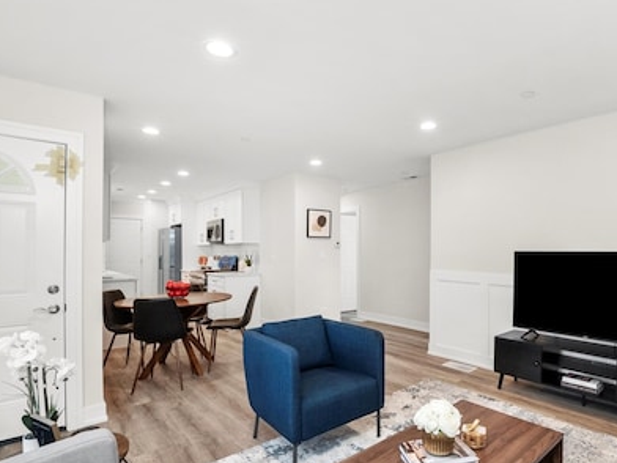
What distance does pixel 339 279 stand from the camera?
6.10 meters

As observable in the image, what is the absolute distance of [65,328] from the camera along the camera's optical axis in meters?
3.02

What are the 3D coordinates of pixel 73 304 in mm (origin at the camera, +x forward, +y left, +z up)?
(3050, 1688, -566)

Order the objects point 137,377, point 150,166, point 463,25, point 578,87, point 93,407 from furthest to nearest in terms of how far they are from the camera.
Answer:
point 150,166
point 137,377
point 93,407
point 578,87
point 463,25

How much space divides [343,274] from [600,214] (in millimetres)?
4879

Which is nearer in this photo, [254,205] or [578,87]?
[578,87]

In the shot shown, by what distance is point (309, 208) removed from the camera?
19.1ft

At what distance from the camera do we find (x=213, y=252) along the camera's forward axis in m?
8.32

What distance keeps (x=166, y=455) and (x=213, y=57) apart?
2555 mm

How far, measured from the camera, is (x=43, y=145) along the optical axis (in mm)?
3081

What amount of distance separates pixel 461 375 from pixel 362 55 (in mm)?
3121

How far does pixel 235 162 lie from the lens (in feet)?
17.7

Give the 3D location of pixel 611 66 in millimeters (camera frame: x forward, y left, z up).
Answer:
(2281, -2009, 1084)

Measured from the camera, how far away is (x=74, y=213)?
10.2 ft

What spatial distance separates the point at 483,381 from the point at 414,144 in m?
2.64

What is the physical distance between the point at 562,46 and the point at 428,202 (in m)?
3.81

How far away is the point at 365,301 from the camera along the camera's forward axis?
702cm

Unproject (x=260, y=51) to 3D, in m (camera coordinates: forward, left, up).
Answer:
(2.48, 0.25, 1.08)

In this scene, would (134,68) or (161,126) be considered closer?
(134,68)

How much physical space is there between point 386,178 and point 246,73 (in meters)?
3.73

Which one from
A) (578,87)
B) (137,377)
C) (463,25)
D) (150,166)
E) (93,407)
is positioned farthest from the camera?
(150,166)

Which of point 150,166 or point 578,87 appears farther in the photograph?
point 150,166

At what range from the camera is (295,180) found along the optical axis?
5.75m
